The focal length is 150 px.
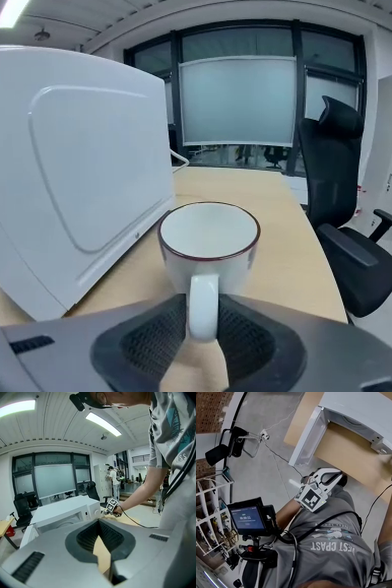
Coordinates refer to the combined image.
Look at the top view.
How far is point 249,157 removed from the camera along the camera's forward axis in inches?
92.92

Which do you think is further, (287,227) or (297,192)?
(297,192)

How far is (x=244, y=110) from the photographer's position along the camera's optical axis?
82.89 inches

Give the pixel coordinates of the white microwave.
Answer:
(51, 175)

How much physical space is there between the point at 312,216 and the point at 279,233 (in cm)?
54.1

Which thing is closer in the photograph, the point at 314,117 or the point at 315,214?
the point at 315,214

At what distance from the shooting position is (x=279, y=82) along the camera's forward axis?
1.785 meters

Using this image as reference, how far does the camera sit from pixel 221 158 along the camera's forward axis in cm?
252.1

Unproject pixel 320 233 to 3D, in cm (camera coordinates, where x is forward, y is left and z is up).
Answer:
(46.6, -46.3, -12.9)

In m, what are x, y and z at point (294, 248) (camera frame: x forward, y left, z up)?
(0.222, -0.167, -0.084)

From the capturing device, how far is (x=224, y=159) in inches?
98.68

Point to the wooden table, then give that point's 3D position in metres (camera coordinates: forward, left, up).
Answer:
(282, 258), at (0.206, -0.135, -0.094)

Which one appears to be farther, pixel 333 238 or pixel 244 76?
pixel 244 76

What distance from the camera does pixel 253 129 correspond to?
7.079 ft

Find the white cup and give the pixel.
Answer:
(210, 247)

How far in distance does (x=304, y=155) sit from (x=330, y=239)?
1.220 feet

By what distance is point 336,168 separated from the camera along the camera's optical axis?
2.021 feet

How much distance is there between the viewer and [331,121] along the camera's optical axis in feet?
1.746

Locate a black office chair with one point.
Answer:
[365, 281]

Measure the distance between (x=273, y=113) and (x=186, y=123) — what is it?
52.28 inches

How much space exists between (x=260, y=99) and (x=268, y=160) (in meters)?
0.909
